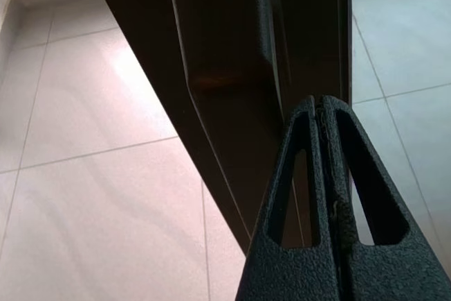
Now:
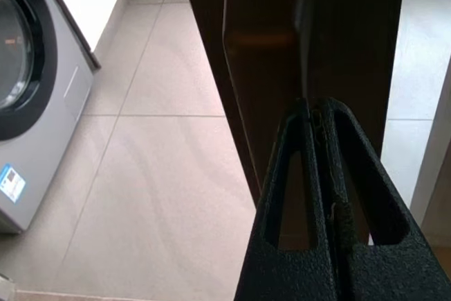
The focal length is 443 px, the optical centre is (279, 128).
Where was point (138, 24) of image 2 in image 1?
[25, 69]
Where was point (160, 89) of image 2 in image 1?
[59, 132]
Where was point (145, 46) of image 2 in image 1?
[35, 90]
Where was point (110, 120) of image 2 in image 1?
[10, 176]
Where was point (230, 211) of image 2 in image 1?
[152, 240]
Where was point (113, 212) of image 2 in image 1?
[29, 272]
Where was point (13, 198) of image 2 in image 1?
out of view
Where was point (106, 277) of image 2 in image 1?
out of view
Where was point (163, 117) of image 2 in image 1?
[66, 161]
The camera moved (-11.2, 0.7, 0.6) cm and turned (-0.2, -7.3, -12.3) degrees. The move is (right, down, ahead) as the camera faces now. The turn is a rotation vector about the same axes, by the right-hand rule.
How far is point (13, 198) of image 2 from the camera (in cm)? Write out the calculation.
In image 1: out of view, so can't triangulate
Depth ≈ 116.8 cm
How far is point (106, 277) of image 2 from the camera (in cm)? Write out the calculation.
In image 1: out of view, so can't triangulate
Depth ≈ 117.6 cm
